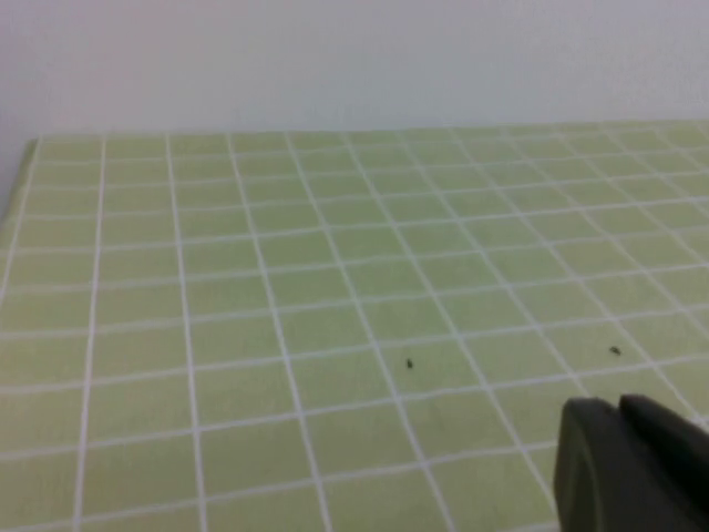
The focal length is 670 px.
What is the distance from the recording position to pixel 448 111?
578mm

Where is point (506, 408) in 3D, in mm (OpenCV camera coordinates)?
(76, 65, 327)

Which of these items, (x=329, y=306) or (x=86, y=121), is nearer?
(x=329, y=306)

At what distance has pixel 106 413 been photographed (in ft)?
1.00

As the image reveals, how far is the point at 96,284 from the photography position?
0.38m

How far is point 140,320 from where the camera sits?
356 mm

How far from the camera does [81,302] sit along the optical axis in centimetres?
36.4

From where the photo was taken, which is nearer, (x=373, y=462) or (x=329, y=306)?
(x=373, y=462)

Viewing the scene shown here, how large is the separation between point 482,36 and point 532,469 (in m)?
0.37

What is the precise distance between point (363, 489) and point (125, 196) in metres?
0.27

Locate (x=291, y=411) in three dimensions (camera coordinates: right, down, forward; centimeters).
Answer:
(-2.8, 6.4, 31.3)

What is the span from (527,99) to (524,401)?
1.128 ft

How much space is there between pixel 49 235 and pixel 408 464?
263 millimetres

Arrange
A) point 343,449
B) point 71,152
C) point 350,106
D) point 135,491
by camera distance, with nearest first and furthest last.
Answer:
point 135,491 → point 343,449 → point 71,152 → point 350,106

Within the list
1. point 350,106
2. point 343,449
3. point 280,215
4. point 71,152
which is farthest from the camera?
point 350,106

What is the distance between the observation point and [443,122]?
1.917ft

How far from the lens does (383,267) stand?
0.41 meters

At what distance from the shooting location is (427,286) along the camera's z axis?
40.1 centimetres

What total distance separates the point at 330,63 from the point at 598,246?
24.7 cm

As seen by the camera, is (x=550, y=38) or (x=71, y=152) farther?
(x=550, y=38)

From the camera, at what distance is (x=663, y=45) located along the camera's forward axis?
58.5 centimetres

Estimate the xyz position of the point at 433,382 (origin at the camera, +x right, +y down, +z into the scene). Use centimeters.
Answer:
(4.2, 5.4, 33.6)

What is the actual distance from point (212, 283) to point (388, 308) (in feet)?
0.34
